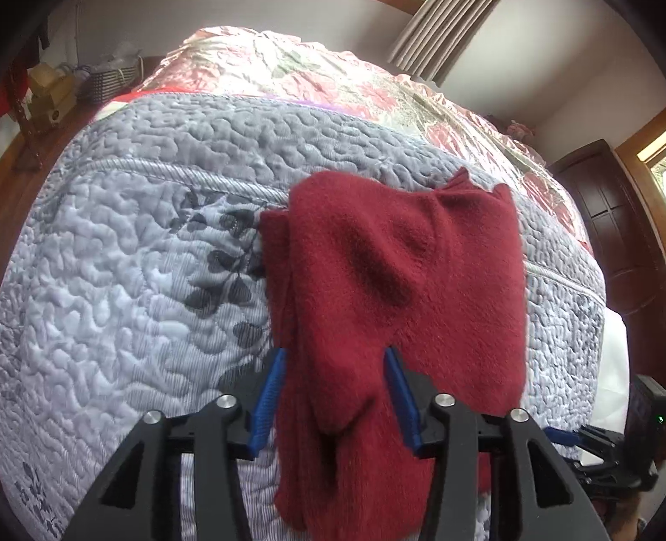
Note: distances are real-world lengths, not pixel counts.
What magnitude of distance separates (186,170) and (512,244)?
304 mm

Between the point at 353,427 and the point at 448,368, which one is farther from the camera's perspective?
the point at 448,368

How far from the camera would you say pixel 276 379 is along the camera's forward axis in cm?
9.5

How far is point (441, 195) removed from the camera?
0.227 metres

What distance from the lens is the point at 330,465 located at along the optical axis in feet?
0.422

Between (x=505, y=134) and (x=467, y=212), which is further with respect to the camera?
(x=505, y=134)

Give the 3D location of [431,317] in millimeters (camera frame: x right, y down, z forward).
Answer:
(69, 32, 172)

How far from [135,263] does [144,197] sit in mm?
58

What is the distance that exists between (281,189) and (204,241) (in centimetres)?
8.3

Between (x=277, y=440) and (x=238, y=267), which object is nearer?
(x=277, y=440)

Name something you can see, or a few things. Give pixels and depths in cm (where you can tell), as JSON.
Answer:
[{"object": "grey quilted bedspread", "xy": [122, 271], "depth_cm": 15.7}, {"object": "pink floral quilt", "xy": [314, 66], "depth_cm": 69.9}, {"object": "dark wooden cabinet", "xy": [615, 232]}, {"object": "dark red knit garment", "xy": [399, 284], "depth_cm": 17.1}]

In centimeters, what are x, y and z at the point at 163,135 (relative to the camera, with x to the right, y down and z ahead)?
(-16.5, -13.5, 19.1)

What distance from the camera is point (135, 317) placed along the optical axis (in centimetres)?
14.2

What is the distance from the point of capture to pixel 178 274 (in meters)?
0.164

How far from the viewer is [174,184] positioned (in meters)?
0.186

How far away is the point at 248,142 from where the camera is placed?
220 mm

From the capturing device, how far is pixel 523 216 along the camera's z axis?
0.300 metres
